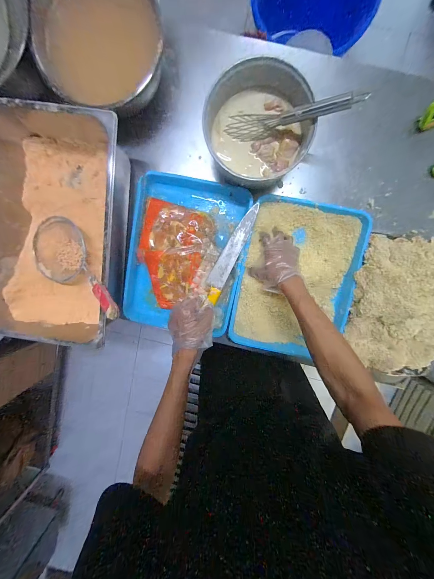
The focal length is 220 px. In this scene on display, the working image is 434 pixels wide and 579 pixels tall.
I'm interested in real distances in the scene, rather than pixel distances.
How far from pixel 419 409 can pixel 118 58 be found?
2.031 meters

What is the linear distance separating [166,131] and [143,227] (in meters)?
0.292

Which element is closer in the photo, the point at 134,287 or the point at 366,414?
the point at 366,414

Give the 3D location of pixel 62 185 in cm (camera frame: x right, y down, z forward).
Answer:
(-43.8, -29.4, 61.2)

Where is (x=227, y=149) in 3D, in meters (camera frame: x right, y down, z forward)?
(0.026, -0.349, 0.540)

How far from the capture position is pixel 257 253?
22.47 inches

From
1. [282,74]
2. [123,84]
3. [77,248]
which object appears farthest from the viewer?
[77,248]

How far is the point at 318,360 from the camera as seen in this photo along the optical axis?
0.422 m

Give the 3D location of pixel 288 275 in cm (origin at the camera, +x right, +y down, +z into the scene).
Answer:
(16.0, -3.0, 48.1)

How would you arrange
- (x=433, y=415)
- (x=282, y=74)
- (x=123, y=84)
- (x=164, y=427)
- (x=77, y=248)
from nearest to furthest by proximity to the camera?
1. (x=164, y=427)
2. (x=282, y=74)
3. (x=123, y=84)
4. (x=77, y=248)
5. (x=433, y=415)

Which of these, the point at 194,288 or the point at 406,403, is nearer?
the point at 194,288

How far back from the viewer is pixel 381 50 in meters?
1.038

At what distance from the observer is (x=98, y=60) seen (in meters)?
0.478

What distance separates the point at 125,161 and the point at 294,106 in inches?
16.82

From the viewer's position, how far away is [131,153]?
1.913 ft

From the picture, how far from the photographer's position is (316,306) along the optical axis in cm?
44.9

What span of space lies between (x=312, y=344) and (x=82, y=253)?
67.3cm

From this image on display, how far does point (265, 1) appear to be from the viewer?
84.6 centimetres

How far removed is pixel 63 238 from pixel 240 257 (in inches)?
20.44

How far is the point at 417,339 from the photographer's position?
54.2 centimetres

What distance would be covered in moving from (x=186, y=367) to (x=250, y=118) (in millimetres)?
590

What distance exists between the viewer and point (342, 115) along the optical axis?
74.1cm
